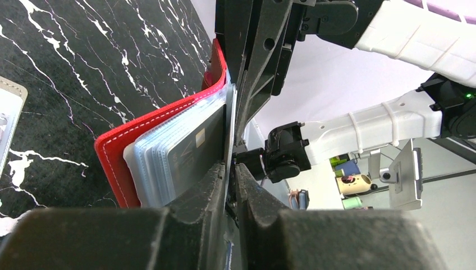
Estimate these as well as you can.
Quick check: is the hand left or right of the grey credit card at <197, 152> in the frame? right
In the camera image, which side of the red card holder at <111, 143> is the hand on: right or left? right
